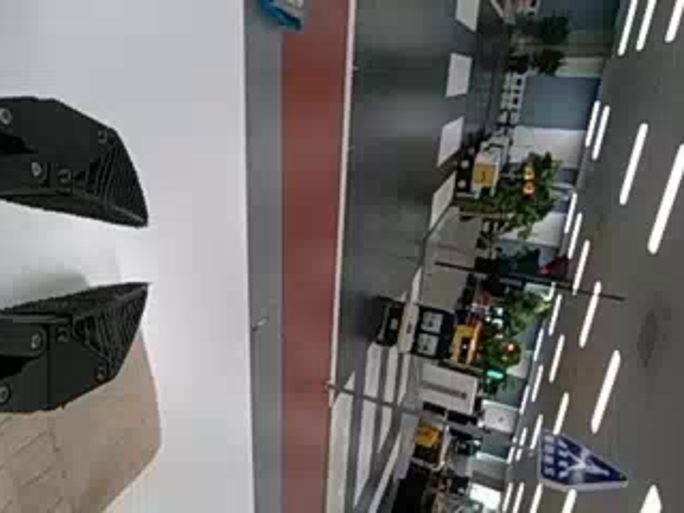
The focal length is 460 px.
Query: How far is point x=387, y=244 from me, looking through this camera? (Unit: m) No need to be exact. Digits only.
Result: 4.9
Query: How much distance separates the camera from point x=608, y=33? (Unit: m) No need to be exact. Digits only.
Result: 12.9
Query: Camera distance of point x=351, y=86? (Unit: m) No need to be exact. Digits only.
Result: 3.1
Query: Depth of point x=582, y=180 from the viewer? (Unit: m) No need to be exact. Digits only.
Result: 12.8
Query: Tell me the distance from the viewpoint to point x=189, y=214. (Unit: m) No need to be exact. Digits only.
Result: 0.5
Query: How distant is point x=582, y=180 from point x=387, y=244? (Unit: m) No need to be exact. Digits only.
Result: 10.0
